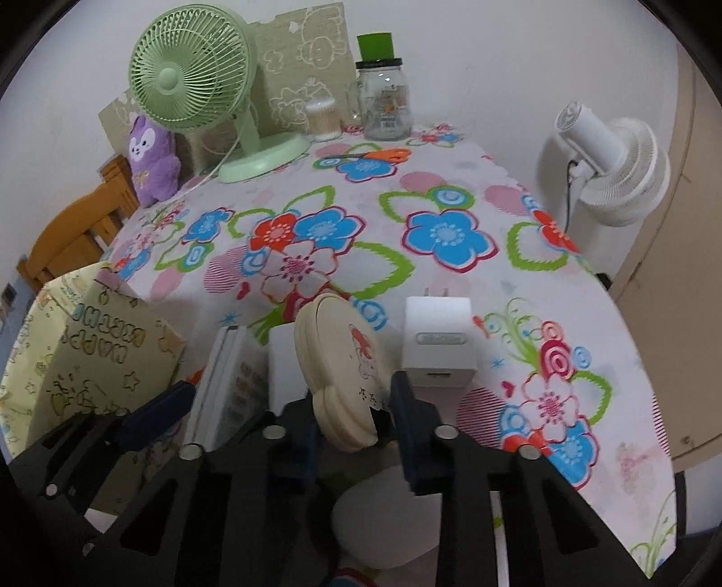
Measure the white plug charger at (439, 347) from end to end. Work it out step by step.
Real size ~ 5.1 cm
Opposite edges: (438, 388), (441, 296)
Size in pixels = sqrt((441 - 438)**2 + (388 - 296)**2) = 92 px
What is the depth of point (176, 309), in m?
0.221
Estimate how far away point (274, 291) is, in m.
0.212
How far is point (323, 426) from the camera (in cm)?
9.2
